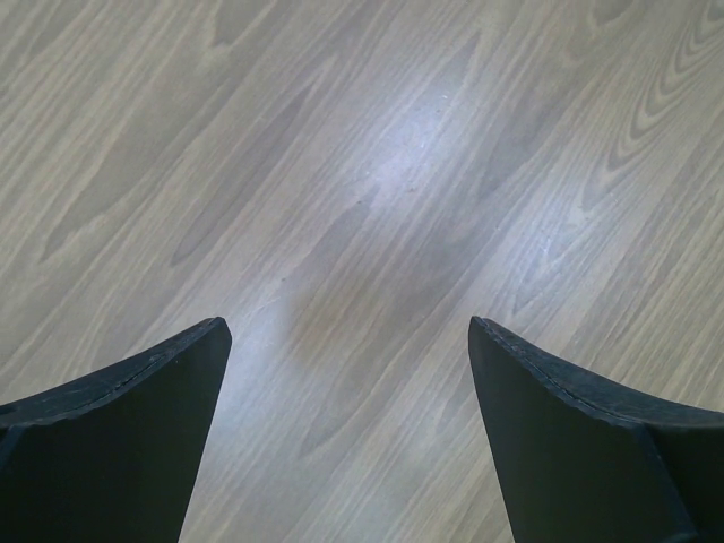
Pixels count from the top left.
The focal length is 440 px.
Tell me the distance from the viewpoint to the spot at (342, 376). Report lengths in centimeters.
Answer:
roughly 30.3 cm
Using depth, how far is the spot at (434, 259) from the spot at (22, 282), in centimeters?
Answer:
roughly 28.1 cm
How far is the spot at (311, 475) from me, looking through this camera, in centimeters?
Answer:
roughly 30.0 cm
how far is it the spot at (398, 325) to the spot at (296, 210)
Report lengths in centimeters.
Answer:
roughly 10.5 cm
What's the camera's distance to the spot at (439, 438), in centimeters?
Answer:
roughly 30.5 cm
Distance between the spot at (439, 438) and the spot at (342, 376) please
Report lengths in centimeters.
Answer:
roughly 8.0 cm
